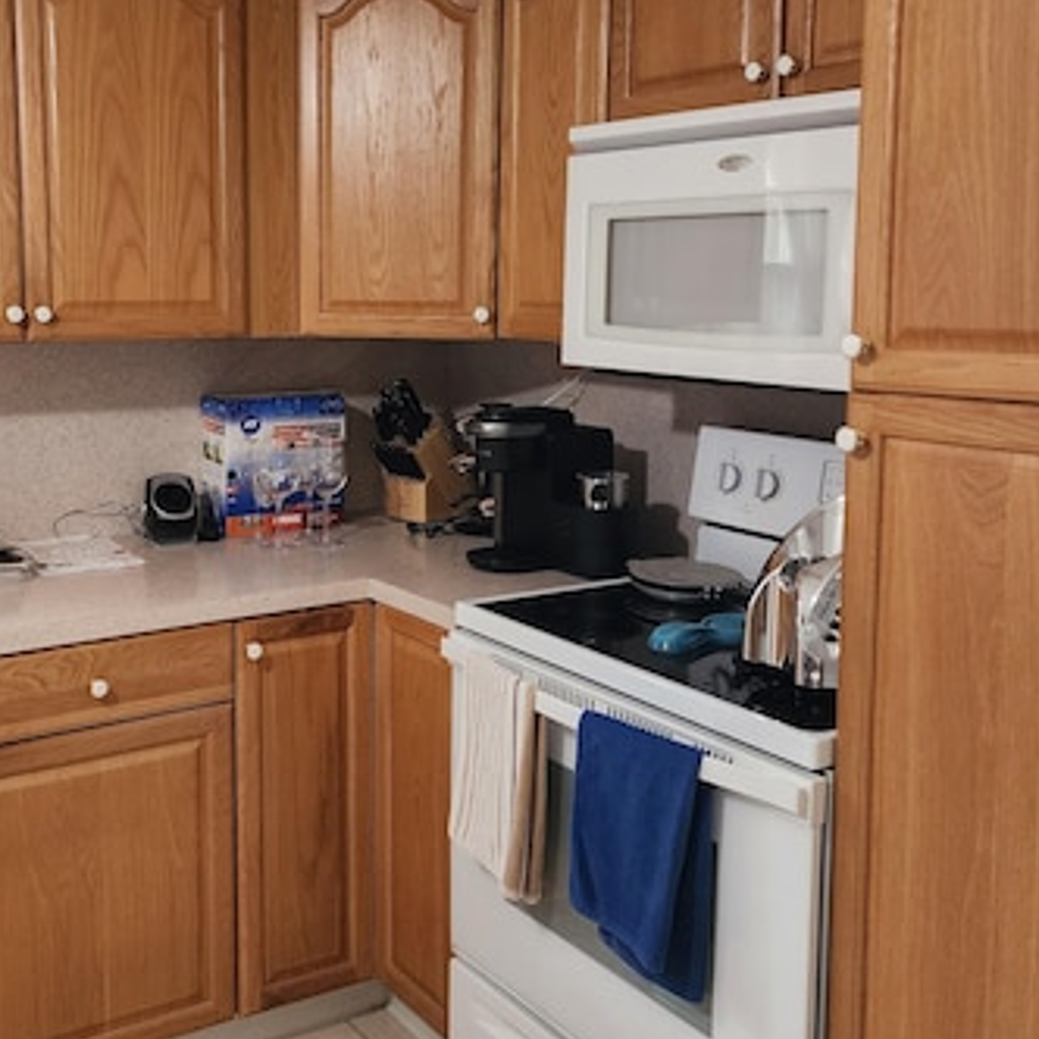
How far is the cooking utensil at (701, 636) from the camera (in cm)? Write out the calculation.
Opposite edges: (647, 643), (744, 628)
Actual size ≈ 14.1 cm
Size in pixels = √((744 - 647)² + (643 - 628)²) = 98 px
Focal length ≈ 1300 px
Distance from the camera = focal length · actual size / size in pixels = 1300 · 14.1 / 98 = 187.0 cm
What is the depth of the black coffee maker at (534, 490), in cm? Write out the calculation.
Opposite edges: (544, 405), (544, 569)
Actual size ≈ 30.7 cm
Size in pixels = 569 - 405 = 164 px
Distance from the camera = focal length · actual size / size in pixels = 1300 · 30.7 / 164 = 243.4 cm
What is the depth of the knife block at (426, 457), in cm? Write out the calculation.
Opposite edges: (400, 441), (433, 526)
Actual size ≈ 19.8 cm
Size in pixels = √((433 - 400)² + (526 - 441)²) = 91 px
Distance from the camera = focal length · actual size / size in pixels = 1300 · 19.8 / 91 = 282.9 cm
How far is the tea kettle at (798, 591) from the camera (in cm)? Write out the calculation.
Opposite edges: (833, 495), (823, 690)
Actual size ≈ 25.2 cm
Size in pixels = √((833 - 823)² + (690 - 495)²) = 195 px
Distance from the camera = focal length · actual size / size in pixels = 1300 · 25.2 / 195 = 168.0 cm
